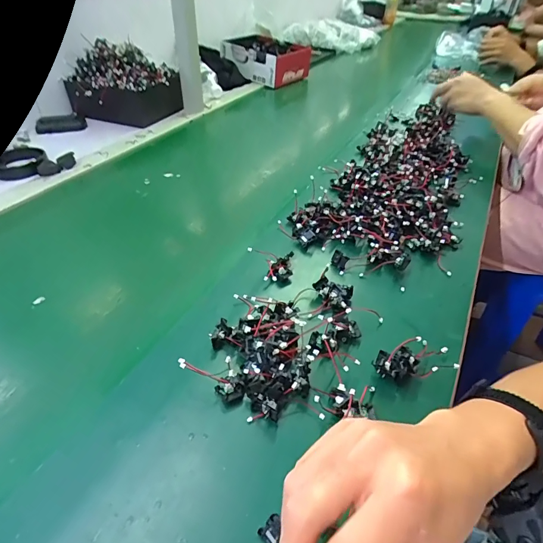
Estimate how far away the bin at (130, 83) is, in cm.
94.4
